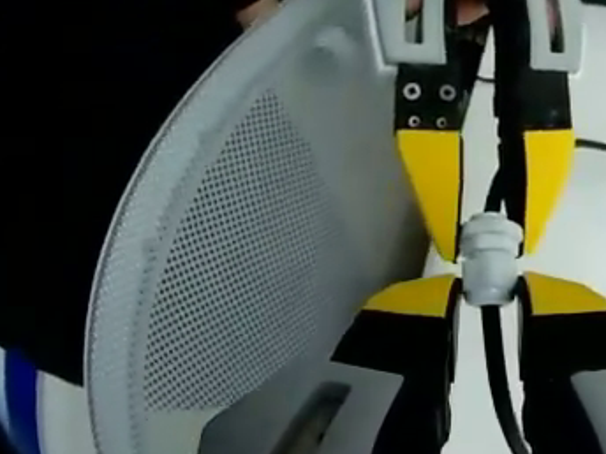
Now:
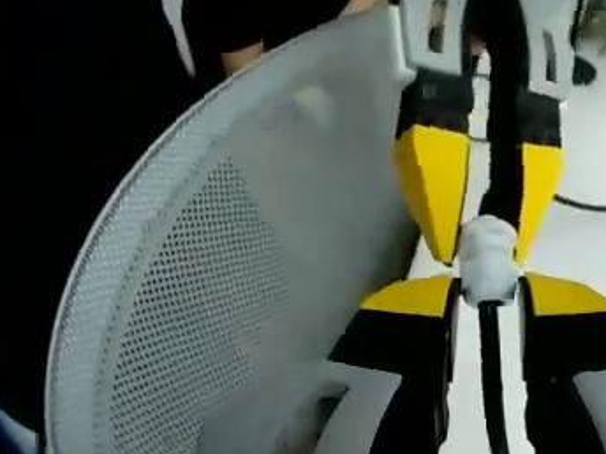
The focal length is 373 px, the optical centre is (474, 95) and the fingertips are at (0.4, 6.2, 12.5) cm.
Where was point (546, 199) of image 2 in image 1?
[559, 183]
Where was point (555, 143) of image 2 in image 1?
[564, 124]
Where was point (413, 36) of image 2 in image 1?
[388, 28]
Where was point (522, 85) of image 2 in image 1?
[523, 63]
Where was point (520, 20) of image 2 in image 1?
out of view
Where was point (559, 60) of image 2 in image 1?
[566, 23]
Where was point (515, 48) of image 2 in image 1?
[513, 17]
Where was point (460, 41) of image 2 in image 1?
[443, 24]
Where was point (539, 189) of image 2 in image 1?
[548, 175]
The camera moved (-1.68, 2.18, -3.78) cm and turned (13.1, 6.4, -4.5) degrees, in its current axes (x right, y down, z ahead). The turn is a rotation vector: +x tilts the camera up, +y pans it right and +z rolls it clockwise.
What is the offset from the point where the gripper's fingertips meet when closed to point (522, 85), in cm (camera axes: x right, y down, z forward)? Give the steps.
Match in image 1: (523, 63)
Lens distortion: small
Without the rotation = (523, 63) rotated by (-13.1, -6.4, 4.5) degrees = (480, 151)
Parallax in y = 151 - 85 = 66 px
Pixels from centre = 151 - 95 = 56 px
Depth = (focal length * move down - pixels from centre * move ahead) / parallax = (373 * 2.18 - 56 * (-3.78)) / 66 = (813.14 - (-211.68)) / 66 = 1024.82 / 66 = 15.5 cm
Right of the camera = (x - centre x) * depth / focal length = (522 - 474) * 15.5 / 373 = 2.0 cm
Down from the camera = (y - centre y) * depth / focal length = (85 - 95) * 15.5 / 373 = -0.4 cm
From the fingertips = (right, down, depth) - fingertips = (2.0, -0.4, 15.5) - (0.4, 6.2, 12.5) = (1.6, -6.6, 3.0) cm
Between the fingers? no
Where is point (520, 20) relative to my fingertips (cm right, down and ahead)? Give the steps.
Match in image 1: out of view, so can't triangulate
Depth by eye ≈ 16.6 cm
Right of the camera = (x - centre x) * depth / focal length = (520 - 474) * 16.6 / 373 = 2.0 cm
Down from the camera = (y - centre y) * depth / focal length = (20 - 95) * 16.6 / 373 = -3.3 cm
From the fingertips = (right, down, depth) - fingertips = (2.0, -3.3, 16.6) - (0.4, 6.2, 12.5) = (1.6, -9.5, 4.1) cm
Between the fingers? no
